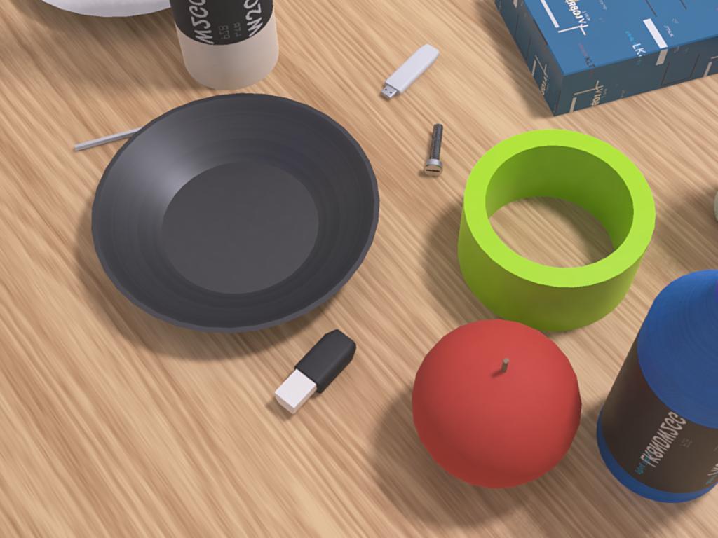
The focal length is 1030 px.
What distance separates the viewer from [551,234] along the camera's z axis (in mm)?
576

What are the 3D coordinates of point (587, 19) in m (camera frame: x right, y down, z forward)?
(0.135, -0.147, 0.606)

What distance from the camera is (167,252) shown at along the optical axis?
0.569 m

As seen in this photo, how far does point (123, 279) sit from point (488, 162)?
7.95 inches

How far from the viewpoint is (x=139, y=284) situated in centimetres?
54.2

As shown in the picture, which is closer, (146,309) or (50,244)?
(146,309)

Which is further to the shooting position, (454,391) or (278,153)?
(278,153)

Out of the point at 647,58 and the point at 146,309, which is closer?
the point at 146,309

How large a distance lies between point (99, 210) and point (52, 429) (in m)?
0.121

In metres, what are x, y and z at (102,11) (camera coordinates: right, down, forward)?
(-0.161, -0.162, 0.645)

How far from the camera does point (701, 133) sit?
0.610 metres

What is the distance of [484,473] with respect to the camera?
0.460 m

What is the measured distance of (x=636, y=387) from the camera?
1.440 ft

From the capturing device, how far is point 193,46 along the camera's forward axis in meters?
0.607

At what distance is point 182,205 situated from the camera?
585 millimetres

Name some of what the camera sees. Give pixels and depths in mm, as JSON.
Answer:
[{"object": "plug", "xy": [316, 370], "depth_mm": 521}, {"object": "plate", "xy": [235, 213], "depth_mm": 582}]

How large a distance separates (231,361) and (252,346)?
0.014 m

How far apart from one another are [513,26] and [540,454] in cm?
30.0
